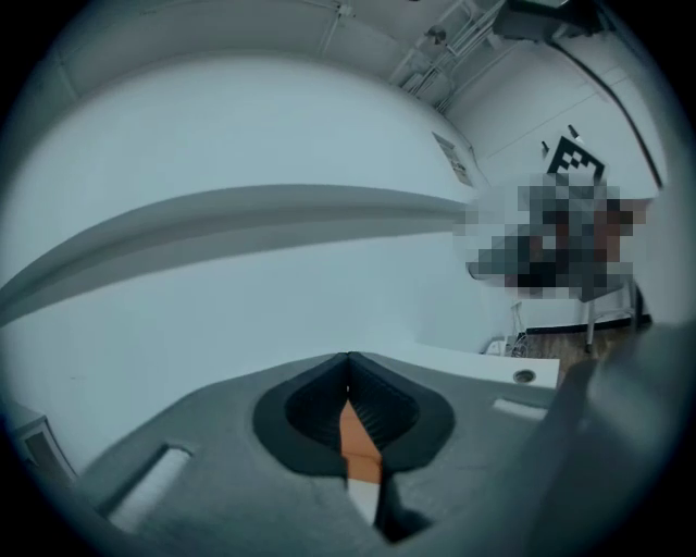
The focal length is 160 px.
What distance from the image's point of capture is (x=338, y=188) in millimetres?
543

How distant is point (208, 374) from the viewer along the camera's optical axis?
0.397m

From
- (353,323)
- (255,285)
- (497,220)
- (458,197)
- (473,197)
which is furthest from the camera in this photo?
(497,220)

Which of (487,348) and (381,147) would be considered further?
(487,348)

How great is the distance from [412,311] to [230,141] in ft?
3.367

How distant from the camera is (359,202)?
2.255ft

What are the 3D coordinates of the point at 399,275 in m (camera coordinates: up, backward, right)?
(0.006, -0.774, 0.245)

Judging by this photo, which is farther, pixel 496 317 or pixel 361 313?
pixel 496 317

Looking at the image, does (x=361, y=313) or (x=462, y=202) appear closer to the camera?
(x=361, y=313)

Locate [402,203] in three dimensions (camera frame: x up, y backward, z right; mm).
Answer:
(380, -788, 280)

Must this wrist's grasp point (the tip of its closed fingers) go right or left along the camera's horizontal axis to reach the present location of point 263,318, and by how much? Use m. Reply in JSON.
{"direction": "left", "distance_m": 0.297}

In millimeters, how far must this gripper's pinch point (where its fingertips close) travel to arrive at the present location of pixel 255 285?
525

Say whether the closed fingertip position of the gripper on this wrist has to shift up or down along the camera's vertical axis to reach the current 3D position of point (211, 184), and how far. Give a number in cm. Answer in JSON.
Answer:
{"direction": "up", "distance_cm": 31.9}

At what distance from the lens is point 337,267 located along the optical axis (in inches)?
25.71

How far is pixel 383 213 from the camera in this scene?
2.633 ft

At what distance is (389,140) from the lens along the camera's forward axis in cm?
70.2

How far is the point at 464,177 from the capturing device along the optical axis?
44.11 inches

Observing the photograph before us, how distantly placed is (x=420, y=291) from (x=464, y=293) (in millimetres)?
469

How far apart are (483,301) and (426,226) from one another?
31.82 inches

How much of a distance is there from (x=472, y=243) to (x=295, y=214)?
135.0cm

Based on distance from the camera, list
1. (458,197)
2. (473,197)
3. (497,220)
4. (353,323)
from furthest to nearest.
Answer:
1. (497,220)
2. (473,197)
3. (458,197)
4. (353,323)

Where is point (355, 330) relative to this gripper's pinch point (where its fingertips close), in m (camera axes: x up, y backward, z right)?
(-0.160, -0.528, 0.016)

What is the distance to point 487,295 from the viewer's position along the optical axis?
3.717 feet

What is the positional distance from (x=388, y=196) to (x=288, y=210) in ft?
1.428

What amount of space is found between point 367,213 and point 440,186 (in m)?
0.503

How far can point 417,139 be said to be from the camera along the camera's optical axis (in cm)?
83.2

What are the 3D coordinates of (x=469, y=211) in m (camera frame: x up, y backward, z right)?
(0.534, -1.111, 0.979)
